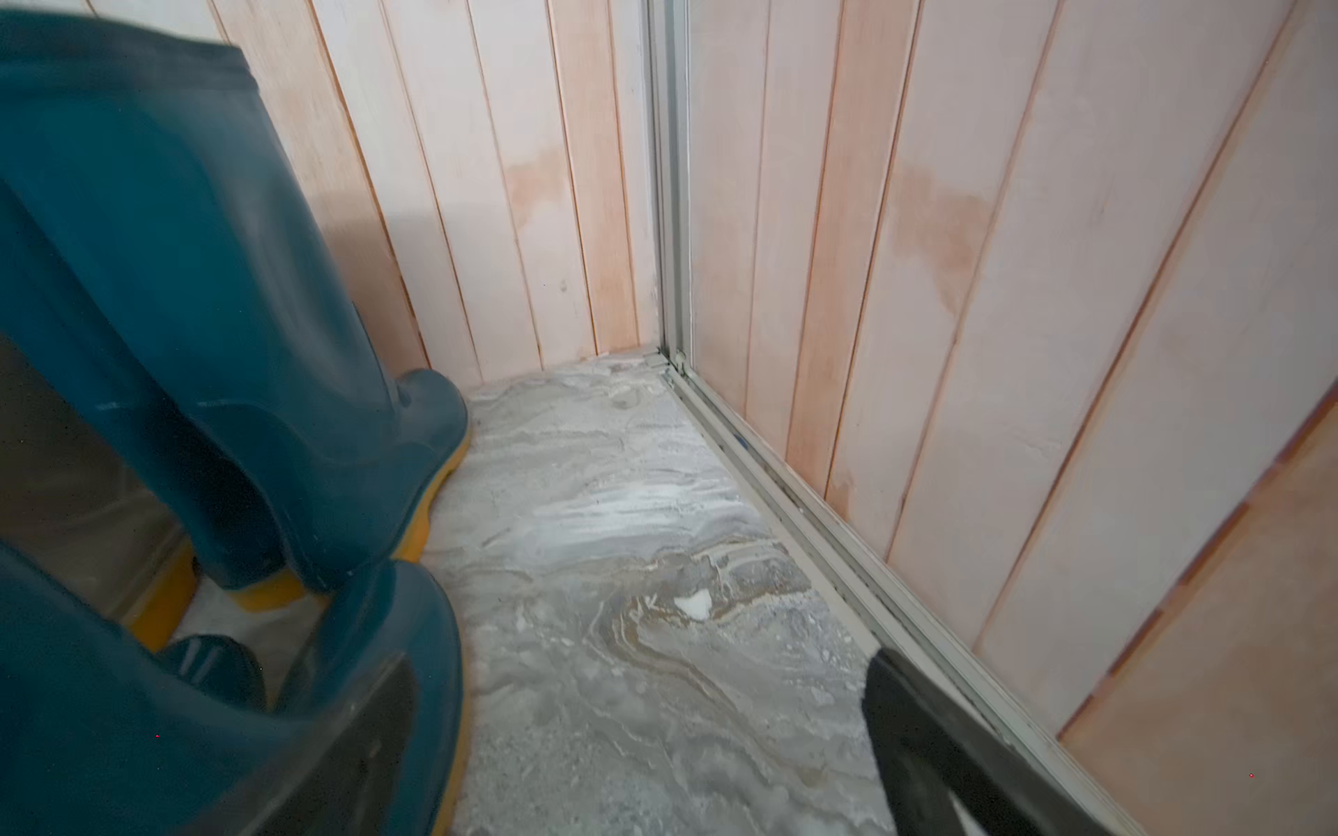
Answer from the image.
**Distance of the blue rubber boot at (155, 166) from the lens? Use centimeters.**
17.0 cm

